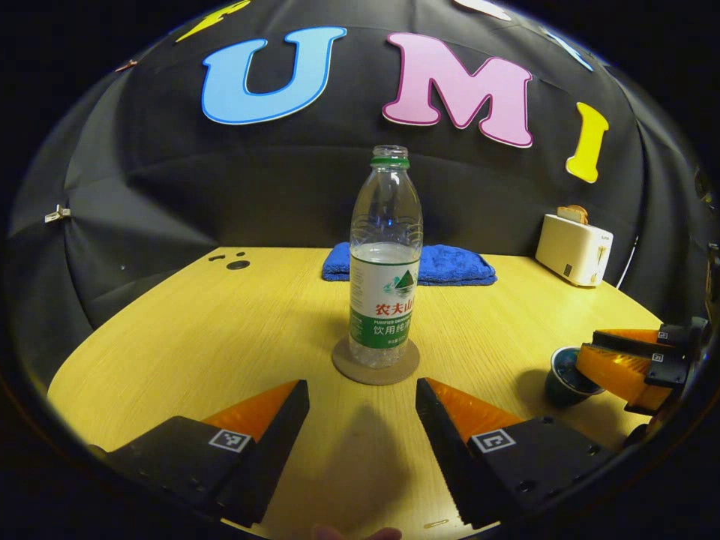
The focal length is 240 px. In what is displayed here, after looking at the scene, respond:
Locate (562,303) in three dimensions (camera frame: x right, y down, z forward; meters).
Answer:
(0.394, 0.072, 0.346)

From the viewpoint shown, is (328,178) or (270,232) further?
(270,232)

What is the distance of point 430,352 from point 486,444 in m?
0.191

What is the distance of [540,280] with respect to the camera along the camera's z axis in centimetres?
44.8

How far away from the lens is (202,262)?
0.496 meters

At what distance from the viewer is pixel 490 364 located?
0.217 metres

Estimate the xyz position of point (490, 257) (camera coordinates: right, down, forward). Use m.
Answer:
(0.348, -0.039, 0.583)

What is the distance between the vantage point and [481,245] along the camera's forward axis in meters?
0.584

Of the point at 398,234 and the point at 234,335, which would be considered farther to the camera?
the point at 234,335

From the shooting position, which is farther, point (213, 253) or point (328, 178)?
point (213, 253)

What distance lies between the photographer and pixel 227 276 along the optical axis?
1.408ft

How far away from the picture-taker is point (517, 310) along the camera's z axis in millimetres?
330

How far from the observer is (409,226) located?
17.0 centimetres

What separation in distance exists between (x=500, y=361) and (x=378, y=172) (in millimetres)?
249

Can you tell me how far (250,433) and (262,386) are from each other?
0.136m

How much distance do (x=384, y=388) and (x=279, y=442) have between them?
0.453ft

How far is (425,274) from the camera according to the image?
0.417 metres

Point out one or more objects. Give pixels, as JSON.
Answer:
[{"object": "water bottle", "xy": [385, 259]}]
